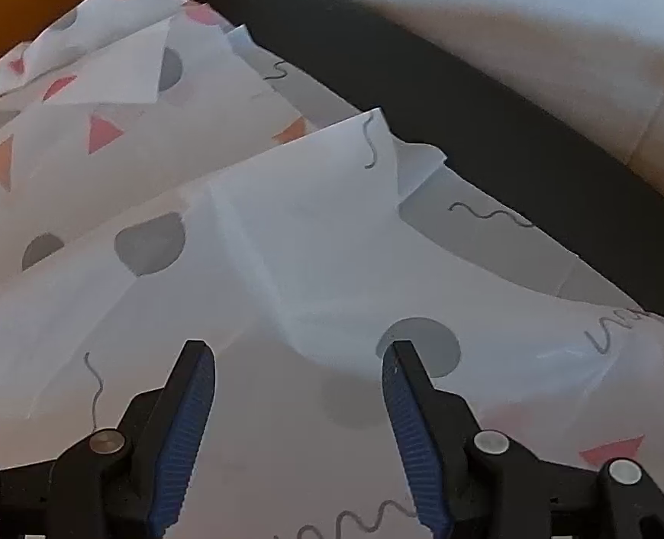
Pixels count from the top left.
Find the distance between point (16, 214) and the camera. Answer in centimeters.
23.8

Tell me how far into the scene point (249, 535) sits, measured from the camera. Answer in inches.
6.6

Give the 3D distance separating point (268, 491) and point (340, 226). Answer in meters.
0.114

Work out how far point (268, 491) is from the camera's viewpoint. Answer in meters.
0.176

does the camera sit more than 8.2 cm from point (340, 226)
Yes

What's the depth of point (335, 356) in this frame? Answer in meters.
0.186

